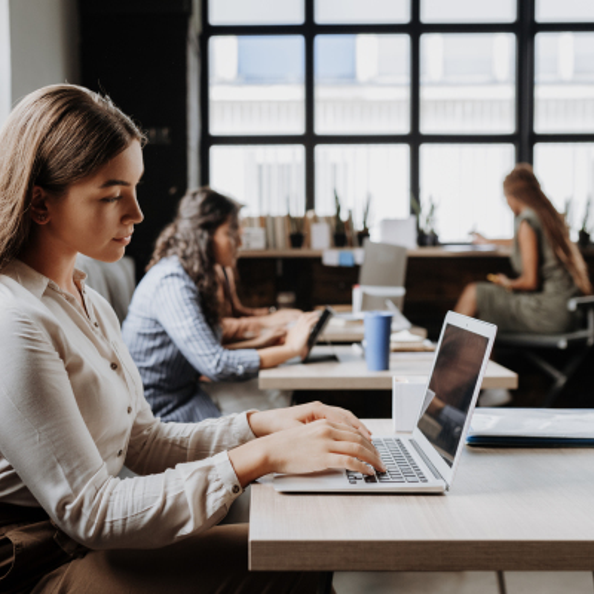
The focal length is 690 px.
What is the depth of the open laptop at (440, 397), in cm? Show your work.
Opposite edges: (314, 492), (492, 324)
Physical span ≈ 35.7 cm
Span in the image = sqrt((492 - 314)^2 + (492 - 324)^2) = 245 px
Depth = focal length * physical span / span in the image = 690 * 35.7 / 245 = 100.5 cm
